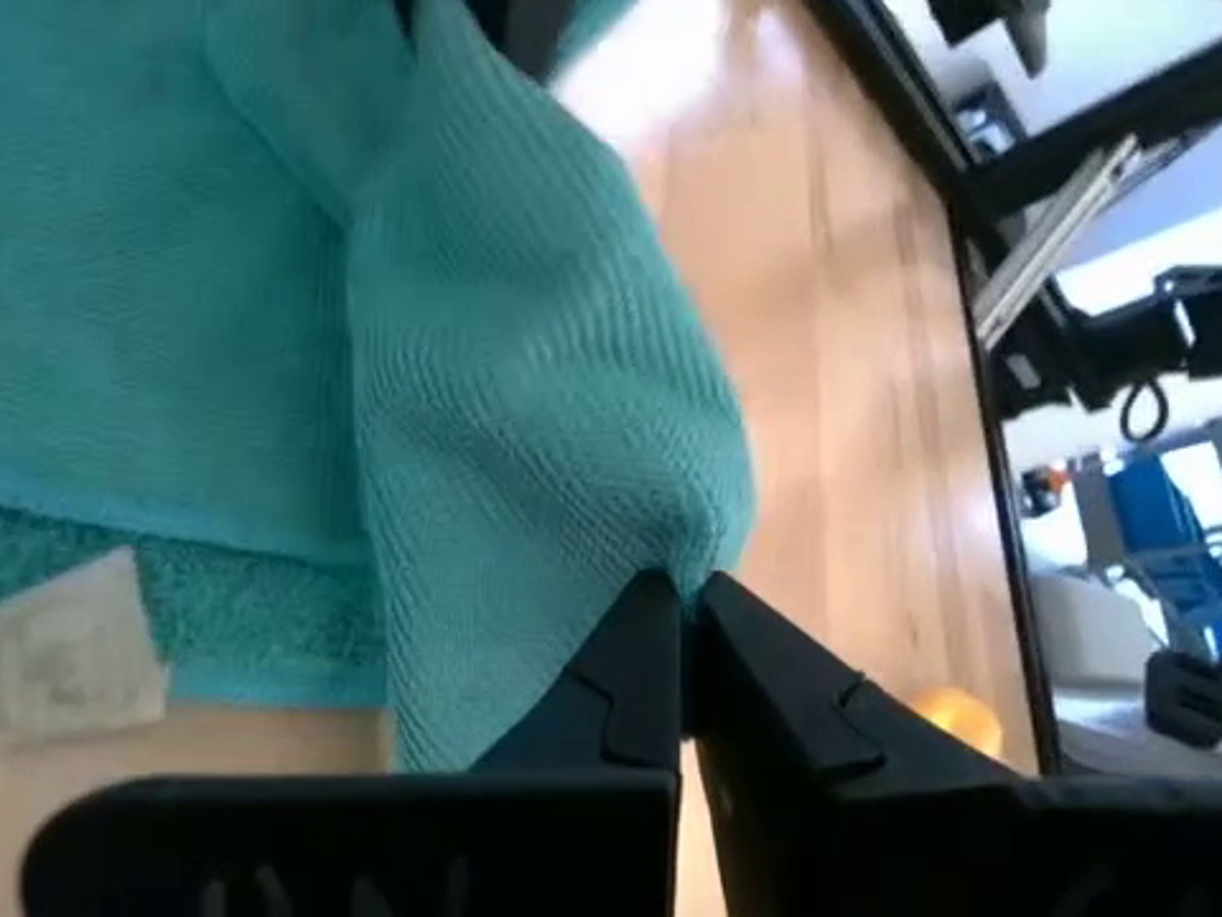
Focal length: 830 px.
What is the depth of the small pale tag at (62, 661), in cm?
10.8
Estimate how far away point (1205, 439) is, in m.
3.594
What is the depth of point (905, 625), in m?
0.311
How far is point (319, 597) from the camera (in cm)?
13.5
